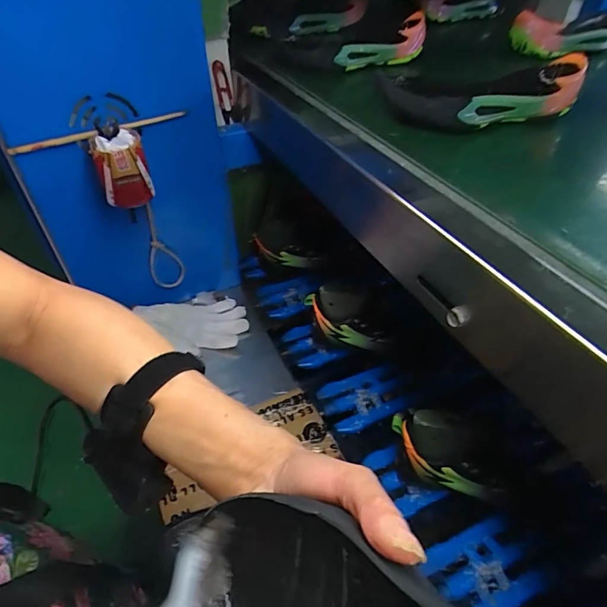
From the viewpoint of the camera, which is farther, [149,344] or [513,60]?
[513,60]

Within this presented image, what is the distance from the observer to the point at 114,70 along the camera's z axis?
75.5 cm

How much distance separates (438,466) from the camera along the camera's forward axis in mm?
544

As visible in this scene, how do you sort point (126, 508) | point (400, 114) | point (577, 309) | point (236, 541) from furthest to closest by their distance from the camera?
point (400, 114) → point (126, 508) → point (577, 309) → point (236, 541)

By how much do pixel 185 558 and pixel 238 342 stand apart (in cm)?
56.2

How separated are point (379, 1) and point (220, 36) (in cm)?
29.9

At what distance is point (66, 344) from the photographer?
28.9 cm

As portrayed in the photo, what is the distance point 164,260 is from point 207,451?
0.540 m

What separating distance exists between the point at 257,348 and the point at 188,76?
1.496 ft

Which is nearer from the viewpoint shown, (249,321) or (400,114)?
(400,114)

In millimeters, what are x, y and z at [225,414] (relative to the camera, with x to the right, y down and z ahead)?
(-51, 72, 277)

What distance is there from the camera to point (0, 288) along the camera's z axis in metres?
0.268

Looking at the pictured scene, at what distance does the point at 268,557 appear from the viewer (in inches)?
8.66

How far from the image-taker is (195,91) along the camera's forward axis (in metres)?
0.650

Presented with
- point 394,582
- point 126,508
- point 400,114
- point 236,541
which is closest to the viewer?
point 394,582

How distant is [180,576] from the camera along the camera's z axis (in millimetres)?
211

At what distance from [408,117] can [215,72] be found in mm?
330

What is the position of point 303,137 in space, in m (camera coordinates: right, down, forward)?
(0.000, -0.193, 0.495)

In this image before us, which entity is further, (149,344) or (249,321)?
(249,321)

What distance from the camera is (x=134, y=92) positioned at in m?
0.745

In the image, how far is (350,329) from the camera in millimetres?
721

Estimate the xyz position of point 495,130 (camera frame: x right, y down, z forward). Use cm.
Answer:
(21.8, -19.6, 48.4)

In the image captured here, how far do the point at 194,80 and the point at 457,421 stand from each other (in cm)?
61.2
